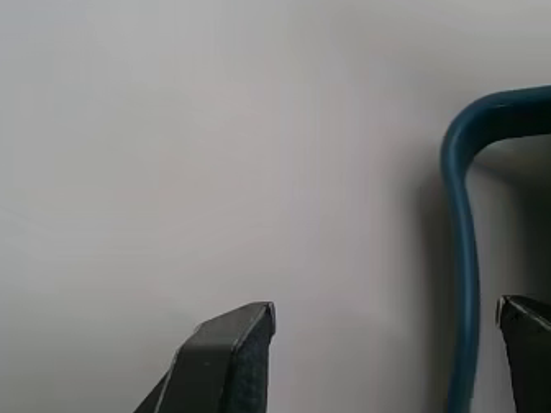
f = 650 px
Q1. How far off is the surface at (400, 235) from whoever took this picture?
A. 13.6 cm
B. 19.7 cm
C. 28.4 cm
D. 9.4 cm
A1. A

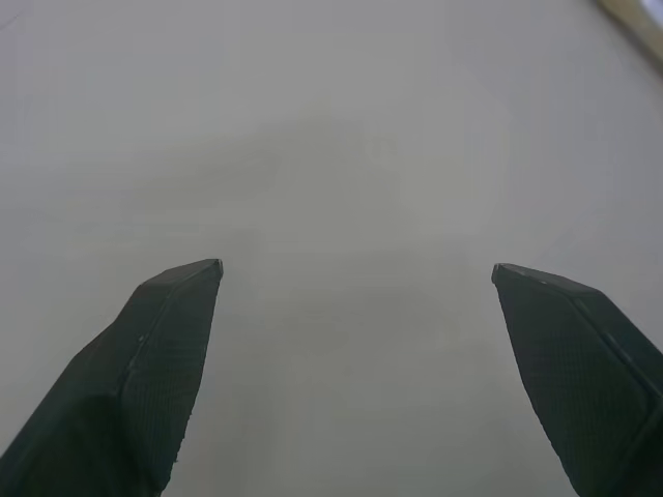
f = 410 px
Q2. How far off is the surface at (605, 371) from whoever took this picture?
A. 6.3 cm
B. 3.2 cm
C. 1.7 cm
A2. A

